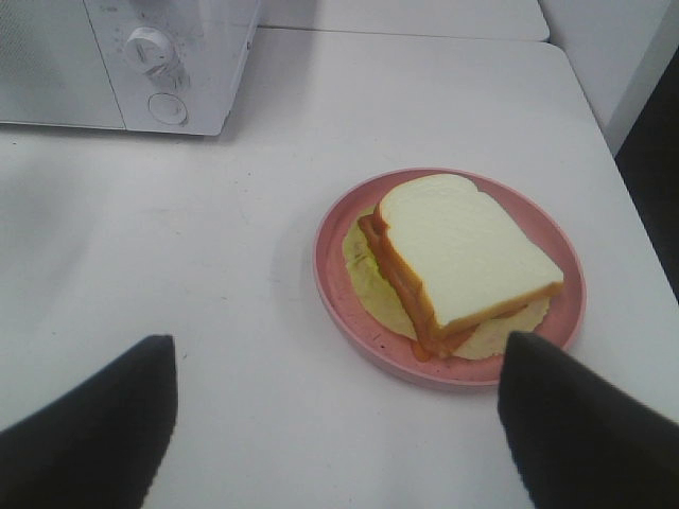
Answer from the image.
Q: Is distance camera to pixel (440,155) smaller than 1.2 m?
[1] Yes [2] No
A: 1
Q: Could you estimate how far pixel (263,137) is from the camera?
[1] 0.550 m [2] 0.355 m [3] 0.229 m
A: 1
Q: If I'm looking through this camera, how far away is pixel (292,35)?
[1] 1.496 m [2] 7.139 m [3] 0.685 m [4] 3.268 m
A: 3
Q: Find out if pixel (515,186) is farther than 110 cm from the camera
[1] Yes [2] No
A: 2
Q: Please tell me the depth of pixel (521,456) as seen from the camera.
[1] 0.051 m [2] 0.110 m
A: 2
